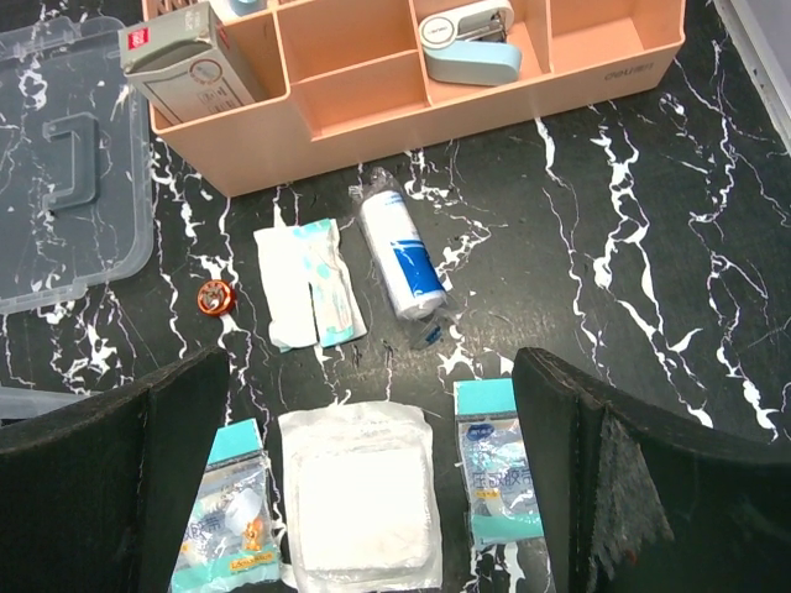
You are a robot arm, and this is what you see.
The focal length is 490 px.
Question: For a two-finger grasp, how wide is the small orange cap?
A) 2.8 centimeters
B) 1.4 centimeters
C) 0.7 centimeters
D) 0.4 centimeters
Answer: A

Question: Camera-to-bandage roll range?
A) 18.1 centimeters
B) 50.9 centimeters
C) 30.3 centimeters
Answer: C

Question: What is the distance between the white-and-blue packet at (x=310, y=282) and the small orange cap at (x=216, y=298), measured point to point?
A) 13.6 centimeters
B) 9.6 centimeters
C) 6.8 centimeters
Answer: C

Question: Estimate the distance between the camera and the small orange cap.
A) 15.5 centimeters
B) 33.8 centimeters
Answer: B

